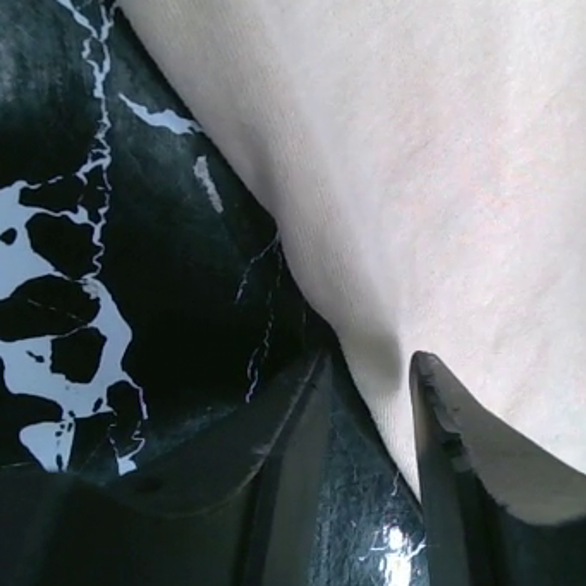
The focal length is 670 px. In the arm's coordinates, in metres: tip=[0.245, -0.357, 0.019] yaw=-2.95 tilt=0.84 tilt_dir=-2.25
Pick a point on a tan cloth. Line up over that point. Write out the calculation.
Tan cloth: pixel (502, 95)
Spot straight below the gripper: (359, 370)
Offset right in the picture ≈ 0.046 m
Offset up in the picture ≈ 0.057 m
Picture right, in the arm's axes = (cos(yaw), sin(yaw)) = (cos(-2.95), sin(-2.95)) = (-0.982, -0.190)
Picture up, in the arm's axes = (-sin(yaw), cos(yaw)) = (0.190, -0.982)
Move = offset right × picture right + offset up × picture up = 0.046 × (-0.982, -0.190) + 0.057 × (0.190, -0.982) = (-0.034, -0.065) m
Target = tip + move = (0.245, -0.357) + (-0.034, -0.065) = (0.211, -0.422) m
Length of the move = √((-0.034)² + (-0.065)²) = 0.073 m
Lined up before moving (within 0.02 m)? 0.073 ≥ 0.02, so no
